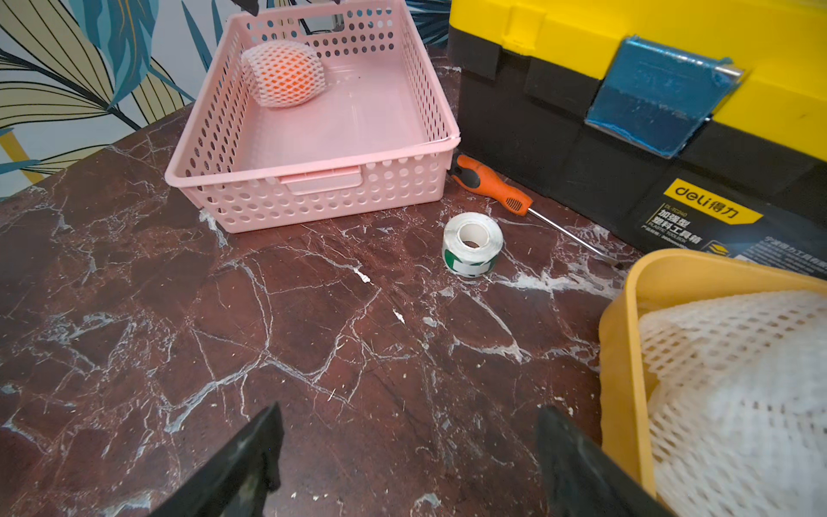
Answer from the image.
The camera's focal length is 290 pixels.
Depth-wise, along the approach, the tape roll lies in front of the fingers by seven inches.
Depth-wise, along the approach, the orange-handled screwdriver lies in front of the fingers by ten inches.
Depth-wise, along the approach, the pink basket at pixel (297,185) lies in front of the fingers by eight inches.
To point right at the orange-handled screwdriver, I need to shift three inches right and one inch up.
